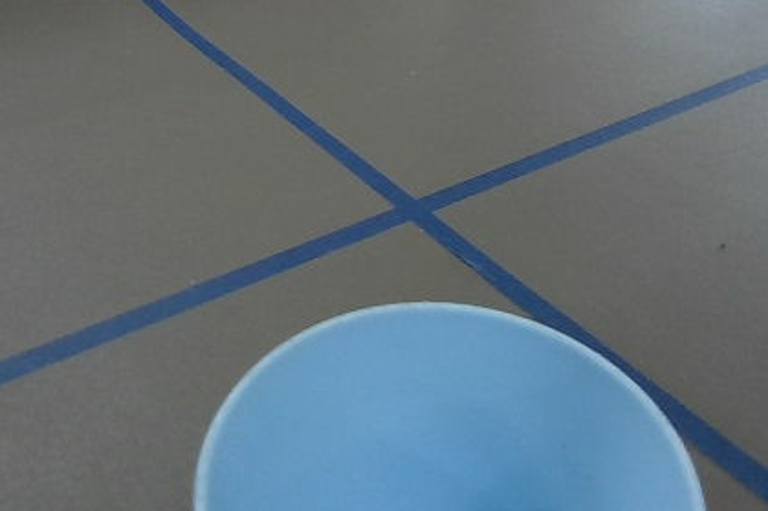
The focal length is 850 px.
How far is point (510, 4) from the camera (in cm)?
54.2
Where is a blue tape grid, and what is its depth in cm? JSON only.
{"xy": [416, 211], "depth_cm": 34.3}
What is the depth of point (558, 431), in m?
0.187
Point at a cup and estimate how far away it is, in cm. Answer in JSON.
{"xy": [422, 455], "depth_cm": 20.0}
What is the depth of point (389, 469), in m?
0.200
